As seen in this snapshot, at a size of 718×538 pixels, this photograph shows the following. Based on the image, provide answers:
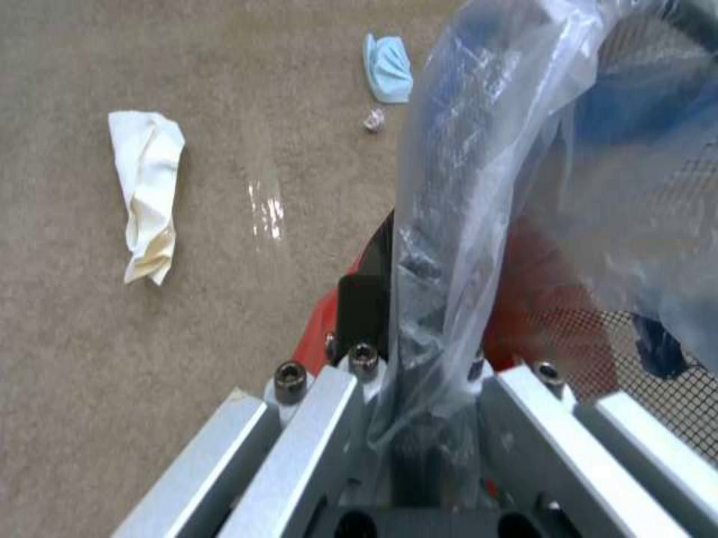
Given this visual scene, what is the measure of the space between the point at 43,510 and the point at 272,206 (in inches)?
13.26

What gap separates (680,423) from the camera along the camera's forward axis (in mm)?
180

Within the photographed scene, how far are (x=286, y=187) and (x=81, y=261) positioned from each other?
26.1 centimetres

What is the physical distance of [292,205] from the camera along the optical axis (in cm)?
51.1

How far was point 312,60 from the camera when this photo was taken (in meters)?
0.638

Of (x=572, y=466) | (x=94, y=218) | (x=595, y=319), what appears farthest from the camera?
(x=94, y=218)

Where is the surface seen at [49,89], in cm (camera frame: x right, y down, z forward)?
(-46.9, -20.6, 54.8)

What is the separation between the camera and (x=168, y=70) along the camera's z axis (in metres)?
0.591

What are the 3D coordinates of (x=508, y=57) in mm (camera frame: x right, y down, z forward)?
(38, -41, 93)

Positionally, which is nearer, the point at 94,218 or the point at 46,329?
the point at 46,329

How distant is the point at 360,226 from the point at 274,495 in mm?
453

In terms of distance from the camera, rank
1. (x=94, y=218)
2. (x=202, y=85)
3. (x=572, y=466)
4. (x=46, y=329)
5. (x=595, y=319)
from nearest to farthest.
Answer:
(x=572, y=466)
(x=595, y=319)
(x=46, y=329)
(x=94, y=218)
(x=202, y=85)

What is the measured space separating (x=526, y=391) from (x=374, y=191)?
468 mm

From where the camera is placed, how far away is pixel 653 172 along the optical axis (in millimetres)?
146

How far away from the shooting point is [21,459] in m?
0.355

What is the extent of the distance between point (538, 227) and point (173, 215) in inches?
18.04

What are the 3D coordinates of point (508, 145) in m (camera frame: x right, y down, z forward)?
(0.037, -0.023, 0.090)

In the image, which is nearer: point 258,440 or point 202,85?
point 258,440

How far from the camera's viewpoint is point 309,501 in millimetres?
68

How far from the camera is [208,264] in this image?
1.511 ft

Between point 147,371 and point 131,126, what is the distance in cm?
25.8

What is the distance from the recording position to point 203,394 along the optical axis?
1.306ft

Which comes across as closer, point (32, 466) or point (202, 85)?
point (32, 466)
